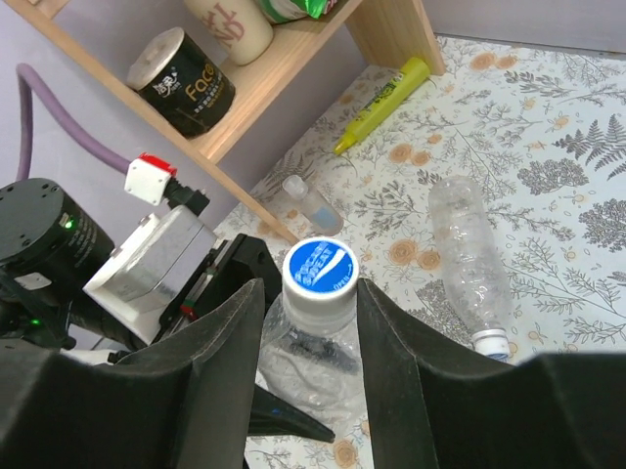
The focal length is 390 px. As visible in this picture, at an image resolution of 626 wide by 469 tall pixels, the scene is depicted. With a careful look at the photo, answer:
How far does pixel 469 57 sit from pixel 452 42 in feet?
0.21

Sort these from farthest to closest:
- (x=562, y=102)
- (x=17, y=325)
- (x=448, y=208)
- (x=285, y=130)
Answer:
1. (x=285, y=130)
2. (x=562, y=102)
3. (x=448, y=208)
4. (x=17, y=325)

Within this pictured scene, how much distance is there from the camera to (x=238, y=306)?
0.363 feet

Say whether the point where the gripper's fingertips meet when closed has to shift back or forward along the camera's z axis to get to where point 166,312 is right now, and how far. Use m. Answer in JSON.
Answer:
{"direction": "forward", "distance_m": 0.053}

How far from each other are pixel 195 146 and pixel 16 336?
0.34m

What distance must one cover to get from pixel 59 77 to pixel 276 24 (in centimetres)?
33.4

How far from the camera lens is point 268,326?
0.586 feet

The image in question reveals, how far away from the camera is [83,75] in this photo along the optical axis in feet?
1.90

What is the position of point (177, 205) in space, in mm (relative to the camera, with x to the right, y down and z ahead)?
(-66, -16, 185)

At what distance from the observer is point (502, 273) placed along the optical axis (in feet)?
1.27

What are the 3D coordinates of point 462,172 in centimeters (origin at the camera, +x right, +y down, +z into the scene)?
(20.6, -9.2, 52.9)

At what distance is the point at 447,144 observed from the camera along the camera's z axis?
0.57 m

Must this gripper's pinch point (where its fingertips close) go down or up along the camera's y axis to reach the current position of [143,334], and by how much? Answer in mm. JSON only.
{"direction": "down", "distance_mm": 29}

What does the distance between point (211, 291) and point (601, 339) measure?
35.7 centimetres

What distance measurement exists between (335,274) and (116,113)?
0.62 metres

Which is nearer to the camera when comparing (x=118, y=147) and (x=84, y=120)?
(x=84, y=120)

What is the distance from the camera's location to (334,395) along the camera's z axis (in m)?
0.19

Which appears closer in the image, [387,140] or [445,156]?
[445,156]

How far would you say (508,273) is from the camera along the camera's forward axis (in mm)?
429

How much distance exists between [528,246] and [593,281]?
72 mm

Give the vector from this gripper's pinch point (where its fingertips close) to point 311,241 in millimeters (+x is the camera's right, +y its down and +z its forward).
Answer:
(1, -18, 3)

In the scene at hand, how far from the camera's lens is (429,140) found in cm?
59.2

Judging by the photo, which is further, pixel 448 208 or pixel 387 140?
pixel 387 140

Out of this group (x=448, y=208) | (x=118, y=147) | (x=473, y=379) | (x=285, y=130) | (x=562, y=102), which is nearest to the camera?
(x=473, y=379)

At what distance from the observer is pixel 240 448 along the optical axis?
0.330ft

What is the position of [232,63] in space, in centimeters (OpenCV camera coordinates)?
(-12.8, -27.5, 60.2)

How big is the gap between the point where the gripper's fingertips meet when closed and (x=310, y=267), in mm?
10
